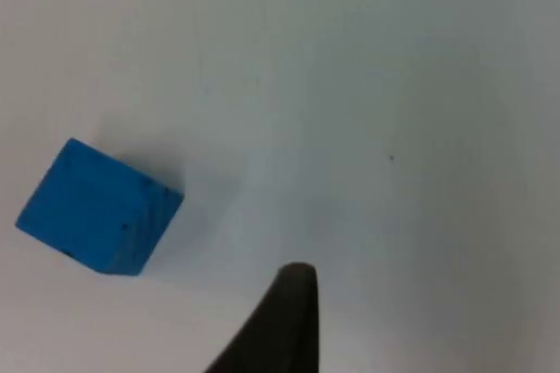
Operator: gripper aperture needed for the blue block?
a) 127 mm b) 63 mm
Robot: b) 63 mm
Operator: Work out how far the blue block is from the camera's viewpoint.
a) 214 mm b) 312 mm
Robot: b) 312 mm
